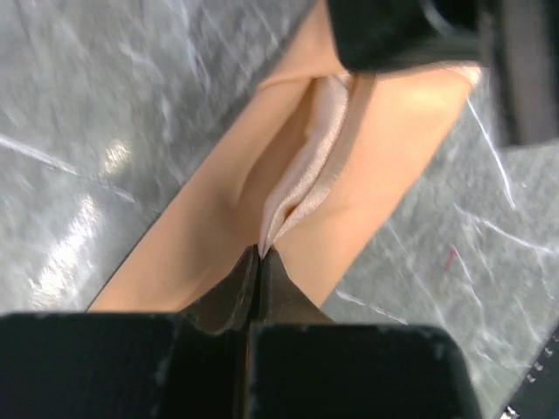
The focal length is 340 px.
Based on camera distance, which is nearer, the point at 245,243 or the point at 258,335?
the point at 258,335

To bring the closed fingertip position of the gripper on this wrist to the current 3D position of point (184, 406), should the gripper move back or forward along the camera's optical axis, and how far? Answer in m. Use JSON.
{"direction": "back", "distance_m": 0.109}

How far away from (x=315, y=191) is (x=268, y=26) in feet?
0.25

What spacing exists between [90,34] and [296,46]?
0.265 ft

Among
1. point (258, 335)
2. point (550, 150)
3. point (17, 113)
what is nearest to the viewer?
point (258, 335)

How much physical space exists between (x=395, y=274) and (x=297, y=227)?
8.6cm

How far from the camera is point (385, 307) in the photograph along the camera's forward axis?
0.20 m

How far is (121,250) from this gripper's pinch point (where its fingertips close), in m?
0.06

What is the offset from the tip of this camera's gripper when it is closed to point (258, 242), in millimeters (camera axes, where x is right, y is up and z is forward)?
(-2, 5, -2)

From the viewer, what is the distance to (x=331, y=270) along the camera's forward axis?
0.537 feet

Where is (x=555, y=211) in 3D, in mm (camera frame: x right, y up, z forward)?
(187, 0, 228)

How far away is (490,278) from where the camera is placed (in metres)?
0.23

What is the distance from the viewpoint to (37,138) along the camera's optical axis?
0.435 ft

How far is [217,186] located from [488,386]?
255 mm

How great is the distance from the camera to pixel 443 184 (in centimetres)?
19.5

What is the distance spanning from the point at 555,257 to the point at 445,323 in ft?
0.32

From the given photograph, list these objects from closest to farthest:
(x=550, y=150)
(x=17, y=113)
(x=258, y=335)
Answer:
(x=258, y=335) < (x=17, y=113) < (x=550, y=150)

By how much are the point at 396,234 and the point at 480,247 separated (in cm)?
6.6

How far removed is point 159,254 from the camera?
14.0cm

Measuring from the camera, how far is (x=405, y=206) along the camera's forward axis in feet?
0.63

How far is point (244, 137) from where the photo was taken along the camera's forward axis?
140mm

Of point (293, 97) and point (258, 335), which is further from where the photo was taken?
point (293, 97)

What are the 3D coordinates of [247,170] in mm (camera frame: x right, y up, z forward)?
(-13, 17, 142)

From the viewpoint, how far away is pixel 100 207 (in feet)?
0.48

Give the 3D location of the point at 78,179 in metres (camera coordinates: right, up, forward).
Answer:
(-0.083, 0.013, 0.140)

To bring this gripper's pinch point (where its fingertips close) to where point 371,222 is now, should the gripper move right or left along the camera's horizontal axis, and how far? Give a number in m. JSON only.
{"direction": "right", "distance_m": 0.051}
